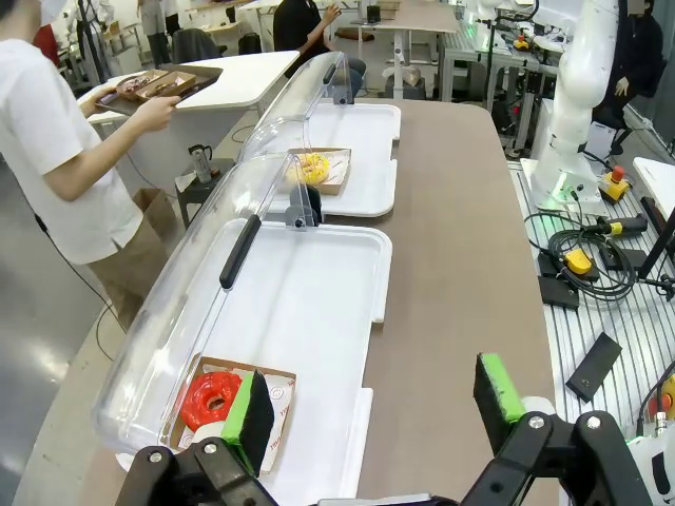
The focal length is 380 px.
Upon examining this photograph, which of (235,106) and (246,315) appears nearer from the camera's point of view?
(246,315)

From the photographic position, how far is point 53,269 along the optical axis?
195.0 centimetres

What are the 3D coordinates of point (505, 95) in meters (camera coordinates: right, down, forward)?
(1.357, -1.293, 2.651)

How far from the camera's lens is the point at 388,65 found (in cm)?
356.7

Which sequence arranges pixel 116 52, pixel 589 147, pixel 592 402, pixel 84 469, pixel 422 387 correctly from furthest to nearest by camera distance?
pixel 116 52
pixel 589 147
pixel 84 469
pixel 592 402
pixel 422 387

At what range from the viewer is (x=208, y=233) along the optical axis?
44.6 cm

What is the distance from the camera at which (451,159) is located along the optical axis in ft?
2.651

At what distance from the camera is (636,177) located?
220.1 centimetres

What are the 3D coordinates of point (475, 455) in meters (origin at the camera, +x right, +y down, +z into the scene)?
(0.166, 0.236, 0.390)

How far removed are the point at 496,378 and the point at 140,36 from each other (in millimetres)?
5334

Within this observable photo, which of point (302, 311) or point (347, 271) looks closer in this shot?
point (302, 311)

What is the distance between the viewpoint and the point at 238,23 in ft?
11.315

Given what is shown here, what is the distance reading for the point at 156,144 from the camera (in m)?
2.846

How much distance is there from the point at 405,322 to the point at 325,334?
11.5 centimetres

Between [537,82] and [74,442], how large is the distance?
3105 millimetres

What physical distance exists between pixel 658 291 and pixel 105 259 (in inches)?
51.40

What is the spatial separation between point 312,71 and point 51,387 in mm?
1763

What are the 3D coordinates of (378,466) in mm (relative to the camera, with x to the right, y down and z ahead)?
(49, 241, 394)

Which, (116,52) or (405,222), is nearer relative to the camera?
(405,222)

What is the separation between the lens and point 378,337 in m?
0.515

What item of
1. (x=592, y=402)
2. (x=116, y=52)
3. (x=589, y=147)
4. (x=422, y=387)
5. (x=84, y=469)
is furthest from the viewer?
(x=116, y=52)

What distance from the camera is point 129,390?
31.9cm

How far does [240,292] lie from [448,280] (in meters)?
0.322
